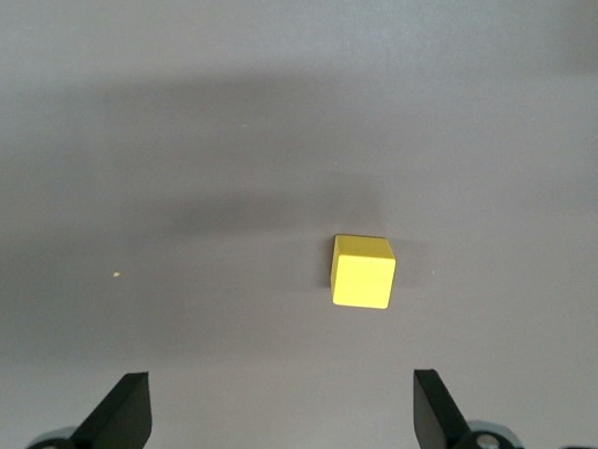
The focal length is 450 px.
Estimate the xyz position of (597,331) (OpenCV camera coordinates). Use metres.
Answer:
(0.307, 0.110, 0.450)

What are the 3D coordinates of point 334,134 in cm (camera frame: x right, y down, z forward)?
(3.1, -7.8, 38.9)

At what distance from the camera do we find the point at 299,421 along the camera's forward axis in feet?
1.65

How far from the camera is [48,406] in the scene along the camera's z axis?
19.89 inches

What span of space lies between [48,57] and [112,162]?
0.324 feet

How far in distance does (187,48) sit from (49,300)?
0.29 meters

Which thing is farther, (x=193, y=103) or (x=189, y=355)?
(x=189, y=355)

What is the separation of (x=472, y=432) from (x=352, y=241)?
0.30 meters

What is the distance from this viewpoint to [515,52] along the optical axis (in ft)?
1.18

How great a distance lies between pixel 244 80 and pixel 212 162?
7.8 cm

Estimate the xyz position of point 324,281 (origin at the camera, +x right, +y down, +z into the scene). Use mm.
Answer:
(25, 56, 440)

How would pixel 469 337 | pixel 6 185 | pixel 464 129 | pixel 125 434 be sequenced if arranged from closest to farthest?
pixel 125 434 → pixel 464 129 → pixel 6 185 → pixel 469 337

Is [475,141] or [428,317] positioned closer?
[475,141]

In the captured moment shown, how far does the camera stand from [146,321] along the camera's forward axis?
0.46 m

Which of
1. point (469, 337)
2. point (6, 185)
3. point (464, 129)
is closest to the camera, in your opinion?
point (464, 129)

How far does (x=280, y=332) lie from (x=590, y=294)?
0.31 m

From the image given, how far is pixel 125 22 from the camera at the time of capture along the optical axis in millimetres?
362

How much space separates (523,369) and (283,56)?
1.310 ft

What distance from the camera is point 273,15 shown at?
0.36 meters

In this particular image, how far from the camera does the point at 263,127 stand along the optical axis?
38.9 centimetres

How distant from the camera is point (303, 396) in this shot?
48.9cm

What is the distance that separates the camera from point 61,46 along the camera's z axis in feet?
1.22

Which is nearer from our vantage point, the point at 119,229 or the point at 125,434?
the point at 125,434
